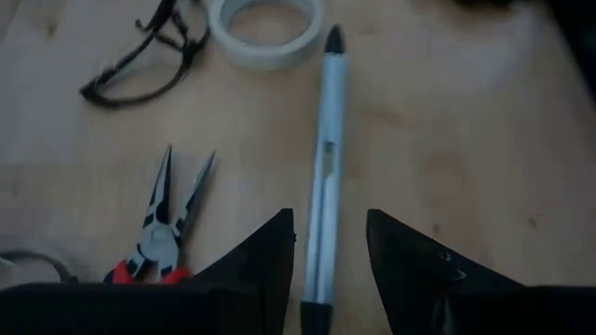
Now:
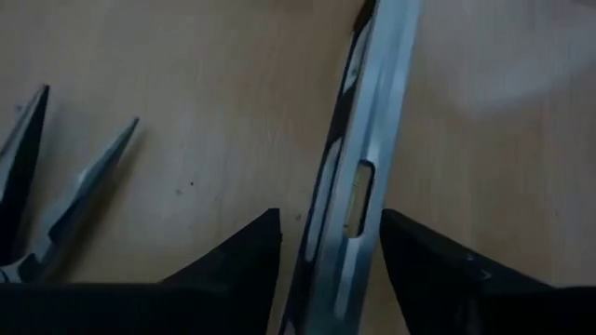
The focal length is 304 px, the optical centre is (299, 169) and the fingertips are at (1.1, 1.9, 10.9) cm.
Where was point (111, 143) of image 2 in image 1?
[204, 162]
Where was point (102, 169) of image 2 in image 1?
[203, 175]
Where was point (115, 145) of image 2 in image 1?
[206, 163]
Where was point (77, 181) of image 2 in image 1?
[193, 183]
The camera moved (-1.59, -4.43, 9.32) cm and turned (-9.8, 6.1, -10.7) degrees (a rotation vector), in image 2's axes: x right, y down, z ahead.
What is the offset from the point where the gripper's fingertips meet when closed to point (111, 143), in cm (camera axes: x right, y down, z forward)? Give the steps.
Match in image 1: (204, 162)
Lens distortion: small
Without the rotation = (204, 162) rotated by (9.8, -6.1, 10.7) degrees = (173, 86)
Shift in x = 173 - 111 = 62 px
Pixels from centre = 173 - 299 = -126 px
Depth = (focal length * move right - pixels from centre * move ahead) / shift = (304 * (-1.59) - (-126) * 9.32) / 62 = (-483.36 - (-1174.32)) / 62 = 690.96 / 62 = 11.1 cm
Right of the camera = (x - centre x) * depth / focal length = (111 - 299) * 11.1 / 304 = -6.9 cm
Down from the camera = (y - centre y) * depth / focal length = (143 - 169) * 11.1 / 304 = -0.9 cm
Offset = (right, down, depth) - fingertips = (-6.9, -0.9, 11.1) - (1.1, 1.9, 10.9) = (-8.0, -2.8, 0.2) cm
Would closing now pinch that exact spot? no
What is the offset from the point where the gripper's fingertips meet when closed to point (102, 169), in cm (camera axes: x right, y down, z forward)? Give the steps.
Match in image 1: (203, 175)
Lens distortion: small
Without the rotation = (203, 175) rotated by (9.8, -6.1, 10.7) degrees = (170, 100)
Shift in y = 100 - 169 = -69 px
Pixels from centre = 100 - 169 = -69 px
Depth = (focal length * move down - pixels from centre * move ahead) / shift = (304 * (-4.43) - (-69) * 9.32) / (-69) = (-1346.72 - (-643.08)) / (-69) = -703.64 / (-69) = 10.2 cm
Right of the camera = (x - centre x) * depth / focal length = (102 - 299) * 10.2 / 304 = -6.6 cm
Down from the camera = (y - centre y) * depth / focal length = (169 - 169) * 10.2 / 304 = 0.0 cm
Offset = (right, down, depth) - fingertips = (-6.6, 0.0, 10.2) - (1.1, 1.9, 10.9) = (-7.7, -1.9, -0.7) cm
Would closing now pinch that exact spot? no
